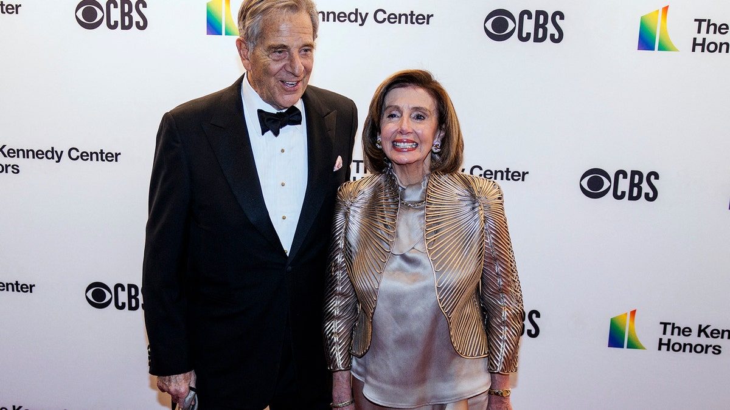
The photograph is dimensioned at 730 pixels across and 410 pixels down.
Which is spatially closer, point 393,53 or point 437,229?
point 437,229

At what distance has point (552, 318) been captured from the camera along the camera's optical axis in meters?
3.12

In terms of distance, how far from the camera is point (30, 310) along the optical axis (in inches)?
127

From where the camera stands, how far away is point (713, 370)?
312 cm

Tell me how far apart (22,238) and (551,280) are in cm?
287

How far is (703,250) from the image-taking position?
9.82ft

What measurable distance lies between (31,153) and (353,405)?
7.45 ft

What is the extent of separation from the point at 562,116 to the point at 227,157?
180 cm

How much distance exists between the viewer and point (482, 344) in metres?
1.88

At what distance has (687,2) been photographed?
279 cm

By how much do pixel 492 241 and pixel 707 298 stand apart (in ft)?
6.18

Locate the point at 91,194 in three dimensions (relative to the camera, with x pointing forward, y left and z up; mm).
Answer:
(3098, 1468, 59)

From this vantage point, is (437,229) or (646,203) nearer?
(437,229)

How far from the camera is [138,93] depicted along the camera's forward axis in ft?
9.80

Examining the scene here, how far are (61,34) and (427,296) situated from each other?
2402 mm

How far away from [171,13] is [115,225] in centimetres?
116

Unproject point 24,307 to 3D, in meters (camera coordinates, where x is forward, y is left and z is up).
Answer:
(3.24, 1.91, -0.58)

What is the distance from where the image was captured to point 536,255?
10.0ft

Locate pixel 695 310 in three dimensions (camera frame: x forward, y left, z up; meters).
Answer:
(3.05, -1.75, -0.56)

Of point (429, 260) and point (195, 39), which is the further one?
point (195, 39)

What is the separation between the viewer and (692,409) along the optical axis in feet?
10.4
